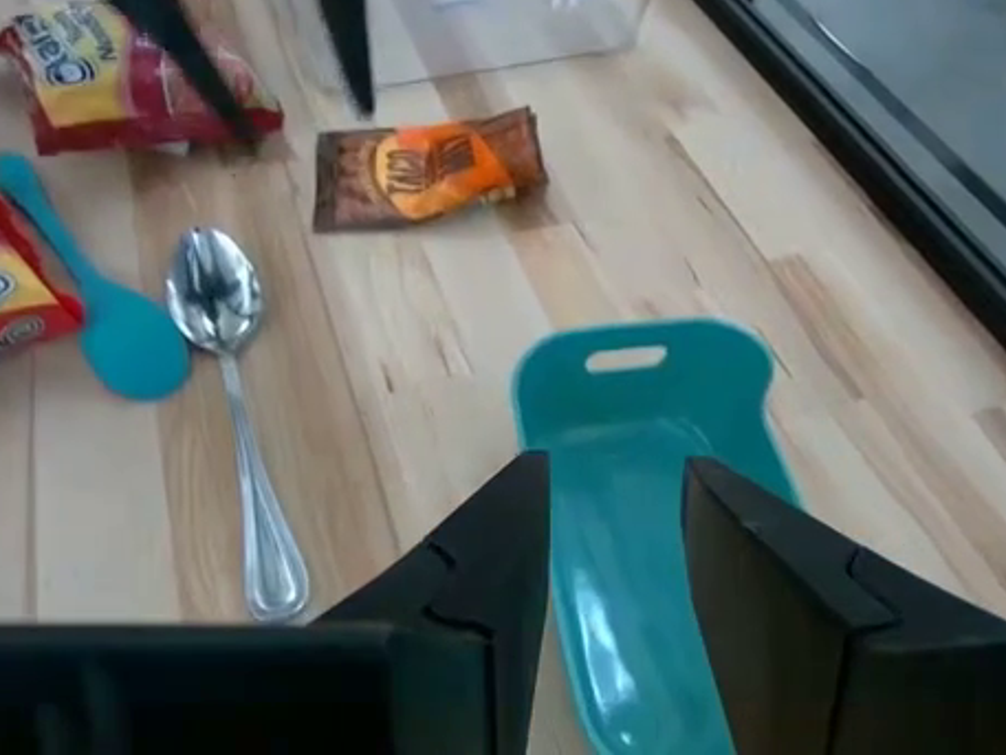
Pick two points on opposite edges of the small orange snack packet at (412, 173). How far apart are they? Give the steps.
Real span ≈ 12.0 cm
Edges: (318, 185), (541, 158)
Apparent span = √((541 - 318)² + (185 - 158)²) = 225 px
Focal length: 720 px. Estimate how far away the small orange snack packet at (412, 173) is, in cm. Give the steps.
Distance from the camera = focal length × real span / apparent span = 720 × 12.0 / 225 = 38.4 cm
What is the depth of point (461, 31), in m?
0.46
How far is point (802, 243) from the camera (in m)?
0.41
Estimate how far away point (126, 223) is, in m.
0.35
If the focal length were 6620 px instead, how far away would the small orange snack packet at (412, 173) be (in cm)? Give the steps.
Distance from the camera = focal length × real span / apparent span = 6620 × 12.0 / 225 = 353.1 cm
